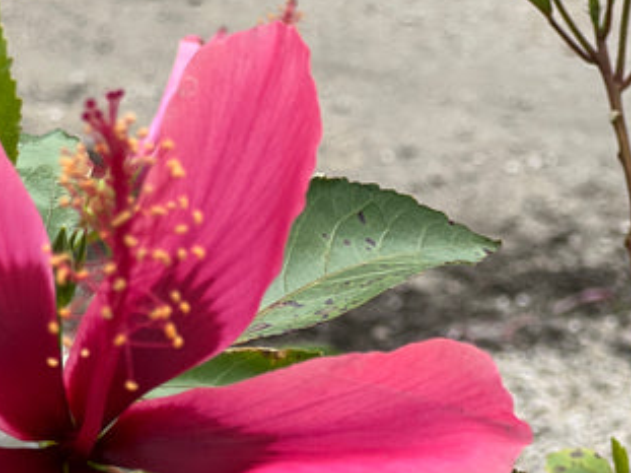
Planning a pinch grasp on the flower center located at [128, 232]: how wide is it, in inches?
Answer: ~0.9 inches.
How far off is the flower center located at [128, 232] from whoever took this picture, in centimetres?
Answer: ~36.9 centimetres.
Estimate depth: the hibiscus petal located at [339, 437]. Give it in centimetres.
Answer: ~35.2 centimetres.
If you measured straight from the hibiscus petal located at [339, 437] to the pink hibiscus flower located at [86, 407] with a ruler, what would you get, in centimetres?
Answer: ~5.1 centimetres.
